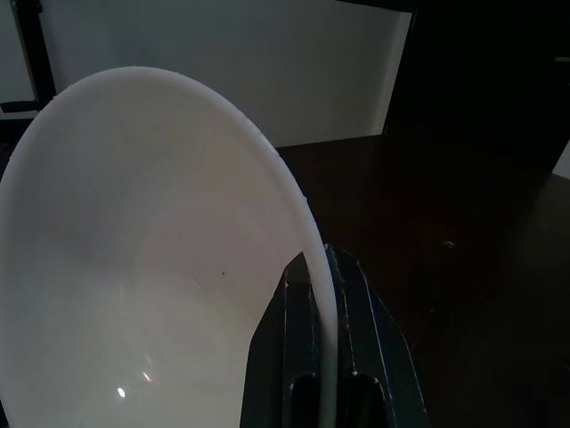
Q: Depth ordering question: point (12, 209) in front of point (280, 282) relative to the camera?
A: No.
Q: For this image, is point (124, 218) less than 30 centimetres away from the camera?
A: Yes.
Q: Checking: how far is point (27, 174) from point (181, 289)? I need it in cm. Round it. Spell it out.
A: Six centimetres.
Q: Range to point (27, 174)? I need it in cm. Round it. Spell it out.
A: Twelve centimetres.
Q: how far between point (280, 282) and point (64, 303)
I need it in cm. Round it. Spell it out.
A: Ten centimetres.
